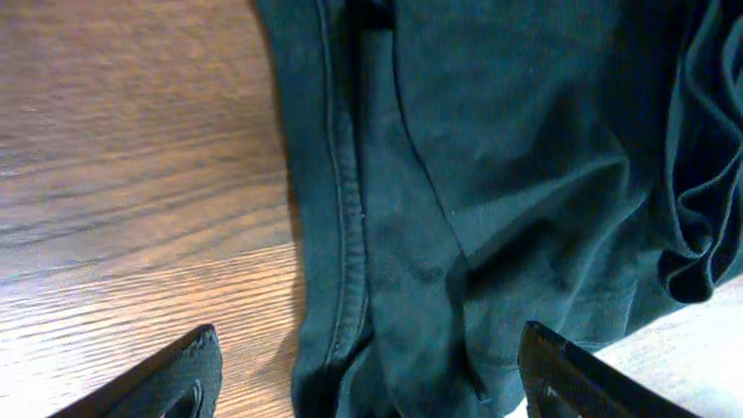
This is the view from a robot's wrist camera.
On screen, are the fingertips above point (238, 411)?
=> Yes.
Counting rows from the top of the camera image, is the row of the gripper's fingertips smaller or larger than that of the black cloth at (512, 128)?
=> Larger.
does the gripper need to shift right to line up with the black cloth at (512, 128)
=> Yes.
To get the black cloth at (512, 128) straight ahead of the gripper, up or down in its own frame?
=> Up.
